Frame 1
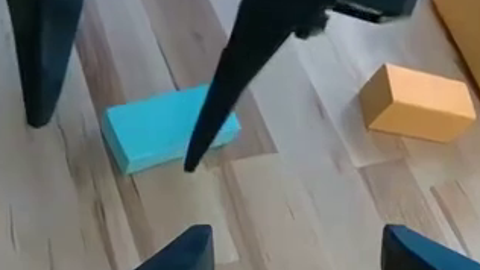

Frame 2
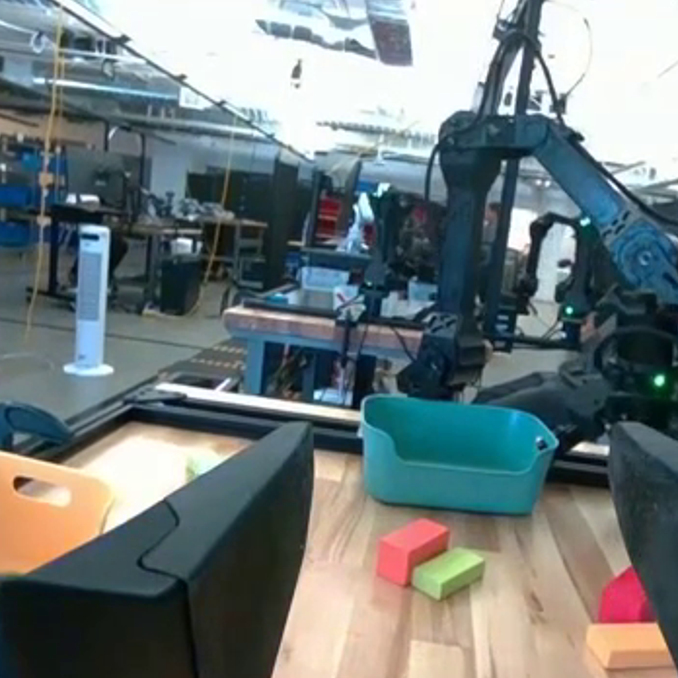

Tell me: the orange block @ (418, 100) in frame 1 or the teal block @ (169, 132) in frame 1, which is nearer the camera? The teal block is closer to the camera.
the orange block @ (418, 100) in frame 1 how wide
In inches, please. That'd be about 1.6 inches.
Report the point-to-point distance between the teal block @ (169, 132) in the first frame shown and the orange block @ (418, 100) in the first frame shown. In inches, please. That's roughly 5.8 inches.
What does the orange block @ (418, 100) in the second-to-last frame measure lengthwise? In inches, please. I make the orange block @ (418, 100) in the second-to-last frame about 2.8 inches.
